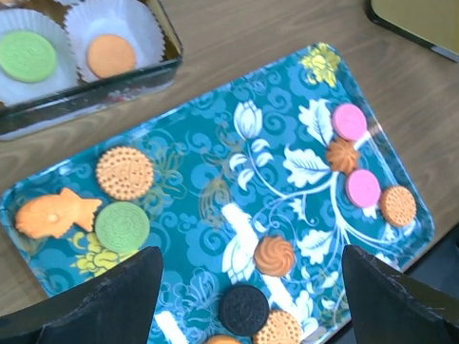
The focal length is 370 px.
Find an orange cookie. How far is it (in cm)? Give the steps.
Position in the image: (124, 170)
Edge pixels: (96, 173), (153, 173)
Size in pixels = 153 - 96 = 57 px
True size ≈ 4.7 cm
Distance from the camera = focal length * true size / size in pixels = 370 * 4.7 / 57 = 30.5 cm
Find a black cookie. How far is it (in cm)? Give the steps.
Position in the image: (244, 303)
Edge pixels: (221, 299), (266, 321)
Size in pixels = sqrt((266 - 221)^2 + (321 - 299)^2) = 50 px
True size ≈ 4.5 cm
Distance from the camera = focal length * true size / size in pixels = 370 * 4.5 / 50 = 33.3 cm
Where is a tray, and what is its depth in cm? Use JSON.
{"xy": [238, 153], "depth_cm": 37.5}
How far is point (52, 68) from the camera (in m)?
0.31
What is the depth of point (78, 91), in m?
0.29
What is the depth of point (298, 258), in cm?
38.3
